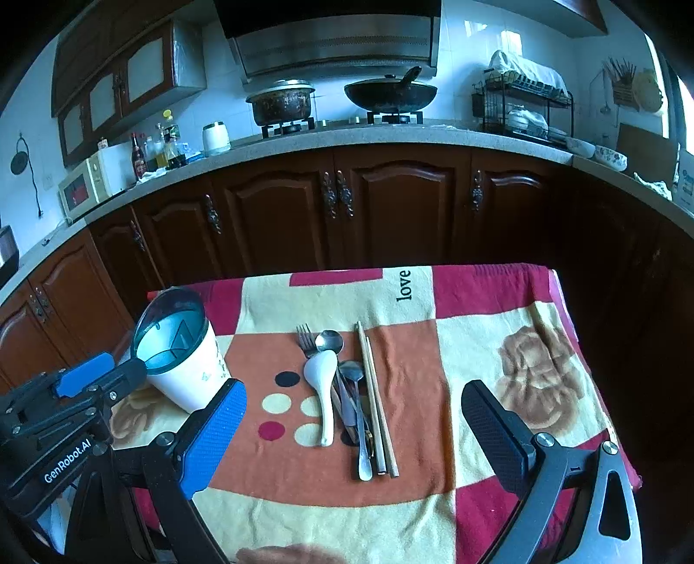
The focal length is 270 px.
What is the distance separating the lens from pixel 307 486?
239mm

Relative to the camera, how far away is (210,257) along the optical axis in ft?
2.893

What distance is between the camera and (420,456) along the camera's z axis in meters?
0.254

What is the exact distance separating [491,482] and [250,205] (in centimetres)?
88.0

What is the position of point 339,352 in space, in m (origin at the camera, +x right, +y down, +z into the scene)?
(-0.015, 0.066, 0.391)

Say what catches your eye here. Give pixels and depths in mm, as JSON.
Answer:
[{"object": "fork", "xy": [306, 339], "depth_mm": 412}, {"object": "patchwork cloth", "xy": [477, 346], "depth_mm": 364}, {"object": "white ceramic spoon", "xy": [322, 382], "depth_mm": 334}, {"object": "metal spoon", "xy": [330, 342], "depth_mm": 388}, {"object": "wok", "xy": [391, 95], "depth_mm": 654}, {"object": "pot", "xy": [281, 105], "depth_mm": 688}]

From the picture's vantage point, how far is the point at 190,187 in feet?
2.319

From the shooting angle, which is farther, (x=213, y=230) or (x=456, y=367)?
(x=213, y=230)

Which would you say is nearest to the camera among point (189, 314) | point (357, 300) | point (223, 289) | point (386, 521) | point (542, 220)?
point (386, 521)

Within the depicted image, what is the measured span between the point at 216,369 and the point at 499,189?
33.84 inches

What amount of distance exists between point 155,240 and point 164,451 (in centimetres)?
108.8

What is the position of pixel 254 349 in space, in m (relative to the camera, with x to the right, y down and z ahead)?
(-0.154, 0.066, 0.411)

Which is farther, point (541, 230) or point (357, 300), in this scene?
point (541, 230)

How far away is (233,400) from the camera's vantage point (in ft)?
0.329

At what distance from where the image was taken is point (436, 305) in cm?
41.6

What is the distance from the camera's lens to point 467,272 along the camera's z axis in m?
0.431

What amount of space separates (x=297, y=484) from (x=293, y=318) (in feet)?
0.877

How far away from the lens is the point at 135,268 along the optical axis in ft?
2.975
